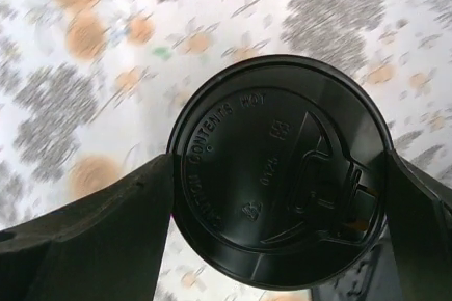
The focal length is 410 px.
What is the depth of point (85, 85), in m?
0.293
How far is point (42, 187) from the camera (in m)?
0.298
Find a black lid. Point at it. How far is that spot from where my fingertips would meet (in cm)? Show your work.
Where the fingertips would meet: pixel (280, 164), depth ≈ 14.9 cm
Black lid: pixel (280, 142), depth ≈ 14.9 cm
Ahead = object depth - fingertip depth = 14.9 - 14.9 = 0.0 cm
Right of the fingertips ≈ 0.0 cm
Down from the fingertips ≈ -0.8 cm
Distance = sqrt(ahead^2 + right^2 + down^2) = sqrt(0.0^2 + 0.0^2 + (-0.8)^2) = 0.8 cm
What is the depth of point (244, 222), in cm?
15.1
